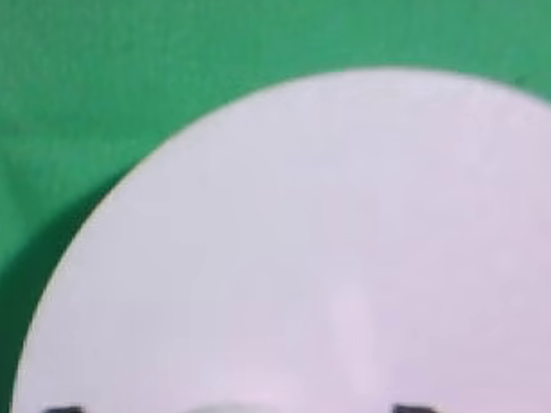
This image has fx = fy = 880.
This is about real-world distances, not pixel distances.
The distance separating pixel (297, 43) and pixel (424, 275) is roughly 47 millimeters.
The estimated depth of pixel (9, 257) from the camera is 161 millimeters.
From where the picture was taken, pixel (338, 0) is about 159 millimeters away.
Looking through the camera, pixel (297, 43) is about 159 millimeters away.
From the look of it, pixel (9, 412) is 160 millimeters from the camera.
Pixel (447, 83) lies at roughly 150 millimeters from the camera.
